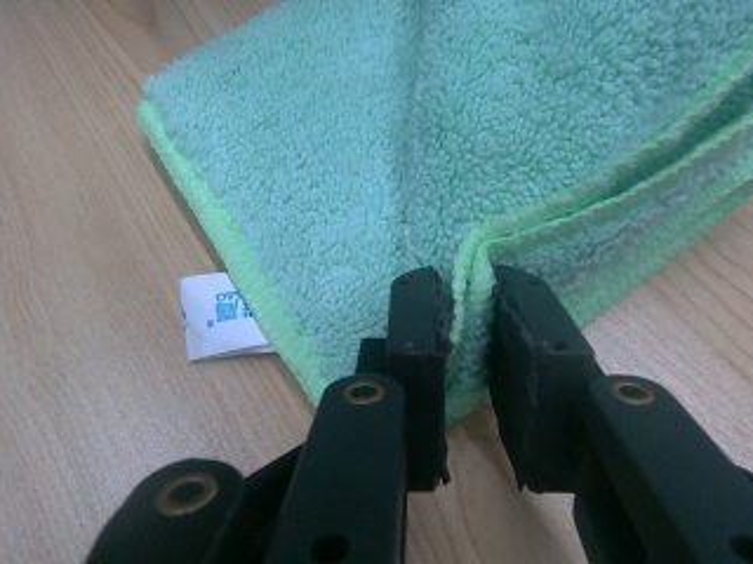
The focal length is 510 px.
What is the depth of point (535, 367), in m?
0.07
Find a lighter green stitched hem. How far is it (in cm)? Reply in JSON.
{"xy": [276, 320], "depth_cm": 10.8}
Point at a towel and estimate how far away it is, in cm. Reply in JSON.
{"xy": [391, 135], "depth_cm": 12.1}
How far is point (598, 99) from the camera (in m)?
0.10
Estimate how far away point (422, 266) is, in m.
0.10
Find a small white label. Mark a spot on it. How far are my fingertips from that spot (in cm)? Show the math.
Where the fingertips would meet: at (460, 311), depth ~ 11.2 cm
Small white label: at (222, 330), depth ~ 12.4 cm
Ahead = object depth - fingertip depth = 12.4 - 11.2 = 1.2 cm
Right of the fingertips ~ -5.7 cm
Down from the fingertips ~ 0.5 cm
Distance = sqrt(ahead**2 + right**2 + down**2) = sqrt(1.2**2 + (-5.7)**2 + 0.5**2) = 5.8 cm
